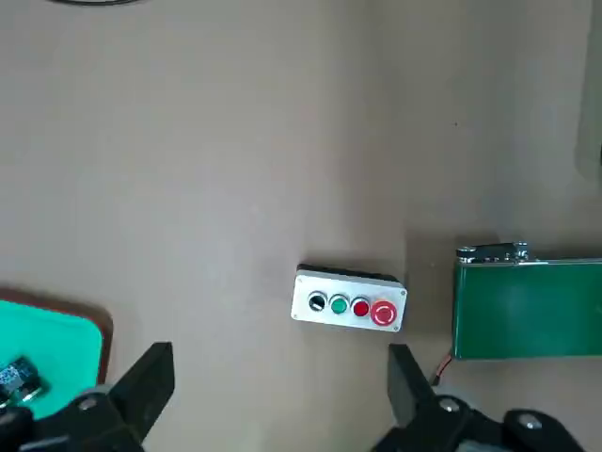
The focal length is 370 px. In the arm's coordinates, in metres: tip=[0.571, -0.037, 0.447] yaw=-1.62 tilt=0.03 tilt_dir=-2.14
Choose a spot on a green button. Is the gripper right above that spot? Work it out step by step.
Green button: at (340, 305)
Spot straight below the gripper: (294, 223)
Error right in the image ≈ 0.068 m
Error up in the image ≈ -0.116 m
Image right, in the arm's axes = (cos(yaw), sin(yaw)) = (cos(-1.62), sin(-1.62)) = (-0.049, -0.999)
Image up, in the arm's axes = (-sin(yaw), cos(yaw)) = (0.999, -0.049)
Move = error right * image right + error up * image up = 0.068 * (-0.049, -0.999) + (-0.116) * (0.999, -0.049) = (-0.119, -0.062) m
Goal = tip + move = (0.571, -0.037) + (-0.119, -0.062) = (0.452, -0.099) m
Length of the move = sqrt((-0.119)^2 + (-0.062)^2) = 0.134 m
Lined up (within 0.02 m)? 0.134 >= 0.02, so no
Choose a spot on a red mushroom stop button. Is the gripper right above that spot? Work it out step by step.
Red mushroom stop button: at (383, 313)
Spot straight below the gripper: (294, 223)
Error right in the image ≈ 0.130 m
Error up in the image ≈ -0.125 m
Image right, in the arm's axes = (cos(yaw), sin(yaw)) = (cos(-1.62), sin(-1.62)) = (-0.049, -0.999)
Image up, in the arm's axes = (-sin(yaw), cos(yaw)) = (0.999, -0.049)
Move = error right * image right + error up * image up = 0.130 * (-0.049, -0.999) + (-0.125) * (0.999, -0.049) = (-0.131, -0.124) m
Goal = tip + move = (0.571, -0.037) + (-0.131, -0.124) = (0.440, -0.161) m
Length of the move = sqrt((-0.131)^2 + (-0.124)^2) = 0.180 m
Lined up (within 0.02 m)? 0.180 >= 0.02, so no
